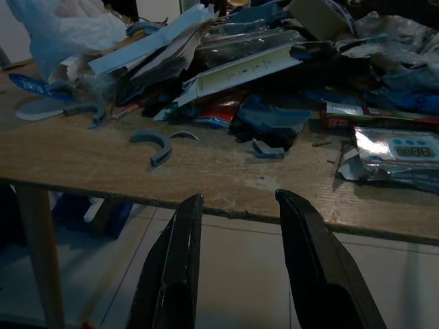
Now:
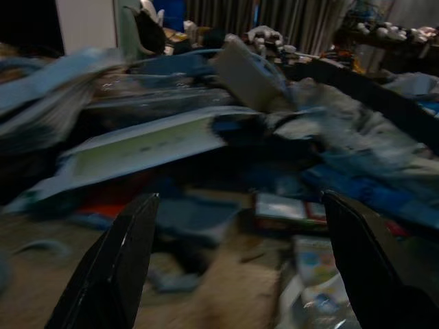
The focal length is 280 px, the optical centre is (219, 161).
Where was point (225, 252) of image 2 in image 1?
[301, 141]
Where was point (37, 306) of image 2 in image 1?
[190, 159]
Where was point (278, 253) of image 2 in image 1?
[341, 142]
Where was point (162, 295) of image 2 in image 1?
[262, 157]
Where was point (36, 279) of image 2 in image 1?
[185, 149]
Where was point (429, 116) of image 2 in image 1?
out of view
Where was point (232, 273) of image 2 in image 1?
[308, 150]
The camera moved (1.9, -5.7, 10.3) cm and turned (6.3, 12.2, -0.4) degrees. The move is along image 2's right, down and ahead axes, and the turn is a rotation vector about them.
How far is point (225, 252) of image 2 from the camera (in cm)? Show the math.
Match in image 1: (301, 141)
Lens distortion: small
With the camera's turn undone = (301, 141) rotated by (-6.3, -12.2, 0.4) degrees = (239, 172)
Disparity in y = 172 - 252 = -80 px
Pixels from centre = 172 - 161 = 11 px
Depth = (focal length * move down - pixels from centre * move ahead) / disparity = (280 * (-5.7) - 11 * 10.3) / (-80) = (-1596 - 113.3) / (-80) = -1709.3 / (-80) = 21.4 cm
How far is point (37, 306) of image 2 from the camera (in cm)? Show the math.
Match in image 1: (190, 159)
Lens distortion: small
With the camera's turn undone = (190, 159) rotated by (-6.3, -12.2, 0.4) degrees = (127, 190)
Disparity in y = 190 - 306 = -116 px
Pixels from centre = 190 - 161 = 29 px
Depth = (focal length * move down - pixels from centre * move ahead) / disparity = (280 * (-5.7) - 29 * 10.3) / (-116) = (-1596 - 298.7) / (-116) = -1894.7 / (-116) = 16.3 cm
